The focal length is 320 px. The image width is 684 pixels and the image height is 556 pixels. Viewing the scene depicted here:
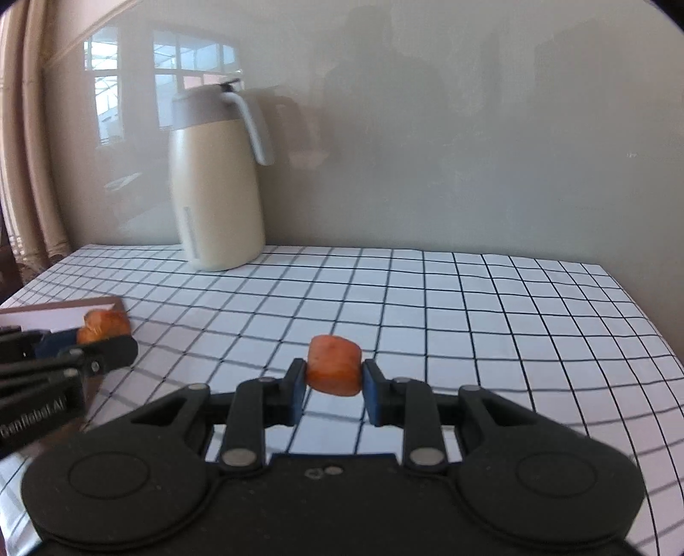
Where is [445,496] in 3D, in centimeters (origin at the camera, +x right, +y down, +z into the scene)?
(1.9, 3.6, 4.6)

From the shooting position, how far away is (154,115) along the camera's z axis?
467 millimetres

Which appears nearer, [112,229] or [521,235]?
[521,235]

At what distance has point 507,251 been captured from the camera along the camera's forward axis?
0.46 meters

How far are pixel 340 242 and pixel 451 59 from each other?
1.128 feet

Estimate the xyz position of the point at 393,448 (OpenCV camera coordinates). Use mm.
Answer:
(41, 111, 206)

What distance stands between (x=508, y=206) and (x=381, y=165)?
20.8cm

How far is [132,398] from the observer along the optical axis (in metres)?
0.25

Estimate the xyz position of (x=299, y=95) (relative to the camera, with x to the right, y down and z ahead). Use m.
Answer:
(-0.056, -0.298, 0.415)

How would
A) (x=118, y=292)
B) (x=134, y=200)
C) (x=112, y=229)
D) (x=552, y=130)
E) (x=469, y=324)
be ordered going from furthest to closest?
(x=112, y=229) → (x=134, y=200) → (x=118, y=292) → (x=552, y=130) → (x=469, y=324)

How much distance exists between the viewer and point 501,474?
0.05 m

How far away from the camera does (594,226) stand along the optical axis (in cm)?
39.7

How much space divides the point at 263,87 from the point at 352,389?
1.554ft

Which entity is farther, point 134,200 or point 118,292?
point 134,200

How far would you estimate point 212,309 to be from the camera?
14.67 inches

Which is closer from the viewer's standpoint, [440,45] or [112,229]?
[440,45]

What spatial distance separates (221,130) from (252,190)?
10.2cm

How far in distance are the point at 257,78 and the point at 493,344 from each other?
19.56 inches

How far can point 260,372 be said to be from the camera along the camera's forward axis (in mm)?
281

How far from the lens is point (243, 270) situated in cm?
45.8

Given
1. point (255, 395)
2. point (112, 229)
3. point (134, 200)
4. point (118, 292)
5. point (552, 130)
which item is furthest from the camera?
point (112, 229)

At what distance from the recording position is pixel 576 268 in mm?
414

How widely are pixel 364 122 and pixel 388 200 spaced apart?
125 millimetres
